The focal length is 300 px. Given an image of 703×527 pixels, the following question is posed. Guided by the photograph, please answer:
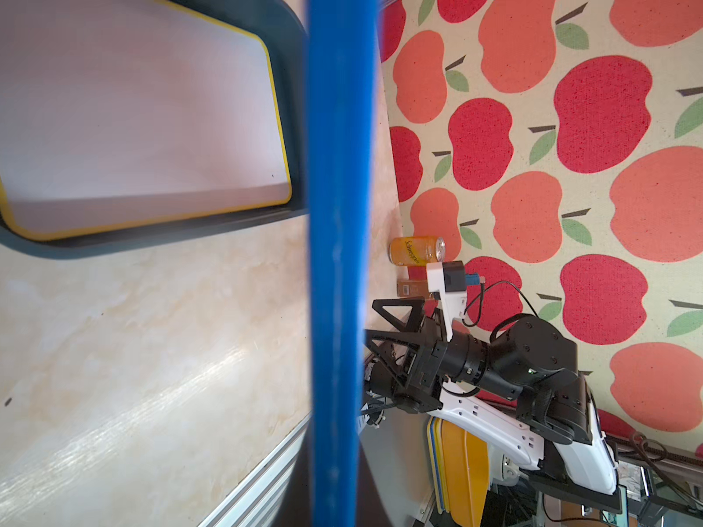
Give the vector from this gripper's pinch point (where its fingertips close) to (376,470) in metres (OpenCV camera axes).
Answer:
(0.060, 0.377, 0.564)

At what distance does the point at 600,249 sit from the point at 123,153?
0.791 metres

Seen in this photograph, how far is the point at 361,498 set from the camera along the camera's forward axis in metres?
0.063

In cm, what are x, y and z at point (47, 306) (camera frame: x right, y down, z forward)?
(-25.6, 3.4, 23.3)

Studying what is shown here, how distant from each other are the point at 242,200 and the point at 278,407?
0.932 ft

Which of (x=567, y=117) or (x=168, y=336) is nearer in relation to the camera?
(x=168, y=336)

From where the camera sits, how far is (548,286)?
68.3 centimetres

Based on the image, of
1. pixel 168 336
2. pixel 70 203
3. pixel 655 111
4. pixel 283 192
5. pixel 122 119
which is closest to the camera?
pixel 70 203

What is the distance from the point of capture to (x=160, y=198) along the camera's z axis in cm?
28.8

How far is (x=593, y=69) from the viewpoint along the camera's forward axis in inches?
21.72

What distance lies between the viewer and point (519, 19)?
0.588 metres

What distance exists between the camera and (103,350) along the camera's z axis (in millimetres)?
264

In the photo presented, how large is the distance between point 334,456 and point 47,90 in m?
0.334

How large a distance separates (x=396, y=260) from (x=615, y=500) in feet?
1.622

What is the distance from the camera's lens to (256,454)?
0.403 metres

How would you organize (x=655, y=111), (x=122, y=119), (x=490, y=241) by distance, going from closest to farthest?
(x=122, y=119)
(x=655, y=111)
(x=490, y=241)

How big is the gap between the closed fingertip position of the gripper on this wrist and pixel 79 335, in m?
0.283

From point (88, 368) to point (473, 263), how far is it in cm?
74.7

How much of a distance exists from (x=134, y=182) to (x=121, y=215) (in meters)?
0.033

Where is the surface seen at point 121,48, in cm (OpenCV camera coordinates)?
(-21.5, -18.8, 25.8)

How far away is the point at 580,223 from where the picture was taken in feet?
2.039

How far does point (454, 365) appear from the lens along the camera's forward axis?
1.260 feet

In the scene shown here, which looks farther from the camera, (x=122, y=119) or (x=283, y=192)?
(x=283, y=192)

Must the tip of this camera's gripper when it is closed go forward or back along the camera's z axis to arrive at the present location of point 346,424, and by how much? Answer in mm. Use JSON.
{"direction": "back", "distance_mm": 42}

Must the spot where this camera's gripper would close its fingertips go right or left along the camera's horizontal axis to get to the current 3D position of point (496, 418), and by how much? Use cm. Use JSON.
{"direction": "right", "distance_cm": 24.7}

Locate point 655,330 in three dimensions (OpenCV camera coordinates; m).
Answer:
(0.579, 0.119, 0.605)

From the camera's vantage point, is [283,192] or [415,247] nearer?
[283,192]
